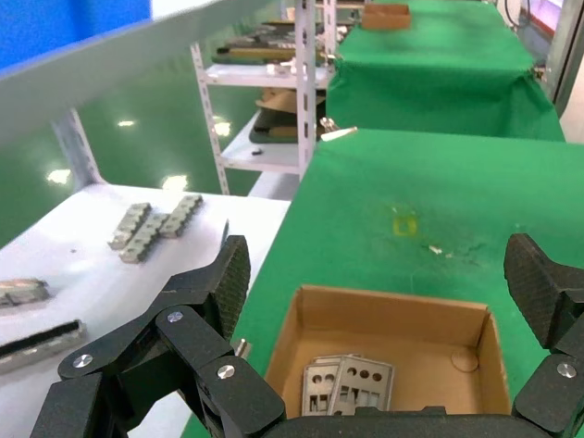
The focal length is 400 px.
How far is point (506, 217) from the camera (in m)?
0.56
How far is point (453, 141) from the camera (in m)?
0.73
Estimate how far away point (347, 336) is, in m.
0.40
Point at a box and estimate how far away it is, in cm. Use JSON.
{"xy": [389, 17], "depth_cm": 147.3}
